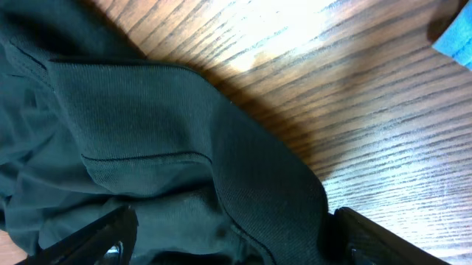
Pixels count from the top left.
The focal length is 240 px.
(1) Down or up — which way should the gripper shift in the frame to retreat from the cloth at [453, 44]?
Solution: Down
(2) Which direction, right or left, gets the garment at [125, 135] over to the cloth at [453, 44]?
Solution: Right
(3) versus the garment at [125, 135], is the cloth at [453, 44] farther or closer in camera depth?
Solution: Closer
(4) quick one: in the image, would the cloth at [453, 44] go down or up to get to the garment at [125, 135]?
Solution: Down
